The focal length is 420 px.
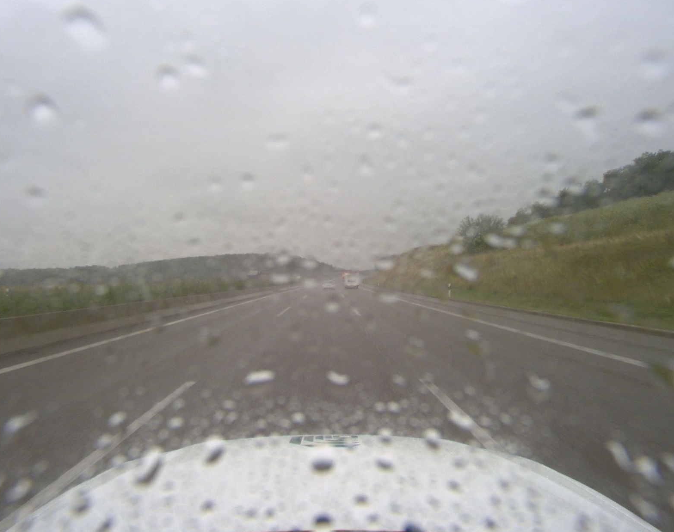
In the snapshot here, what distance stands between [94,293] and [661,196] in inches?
1687

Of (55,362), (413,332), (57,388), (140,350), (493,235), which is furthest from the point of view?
(493,235)

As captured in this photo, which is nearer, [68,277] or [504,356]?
[504,356]

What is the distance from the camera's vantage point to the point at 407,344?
9621mm

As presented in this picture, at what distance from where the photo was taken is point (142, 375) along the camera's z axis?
21.1ft

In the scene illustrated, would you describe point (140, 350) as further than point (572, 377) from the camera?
Yes

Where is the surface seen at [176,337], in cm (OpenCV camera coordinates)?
(-445, 194, 1125)

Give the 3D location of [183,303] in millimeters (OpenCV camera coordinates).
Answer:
(-7595, 1805, 20061)

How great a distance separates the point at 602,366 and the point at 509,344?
238cm

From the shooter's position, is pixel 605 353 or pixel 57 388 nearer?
pixel 57 388

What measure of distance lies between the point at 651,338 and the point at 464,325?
4.63 m

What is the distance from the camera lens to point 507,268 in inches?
1318

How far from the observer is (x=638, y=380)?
6.11 meters

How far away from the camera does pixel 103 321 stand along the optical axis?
42.2 ft

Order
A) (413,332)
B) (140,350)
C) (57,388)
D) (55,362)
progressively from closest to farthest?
1. (57,388)
2. (55,362)
3. (140,350)
4. (413,332)

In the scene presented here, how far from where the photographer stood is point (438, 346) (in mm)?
9370

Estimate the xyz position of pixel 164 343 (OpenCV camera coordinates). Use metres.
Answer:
(-4.25, 1.87, 9.95)

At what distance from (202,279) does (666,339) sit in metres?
22.5

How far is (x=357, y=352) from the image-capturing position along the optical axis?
340 inches

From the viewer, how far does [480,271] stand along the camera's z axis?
37998mm

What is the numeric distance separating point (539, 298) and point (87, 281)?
21.6 meters

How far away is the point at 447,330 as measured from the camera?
12119 mm

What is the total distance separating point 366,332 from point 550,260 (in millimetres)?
20782
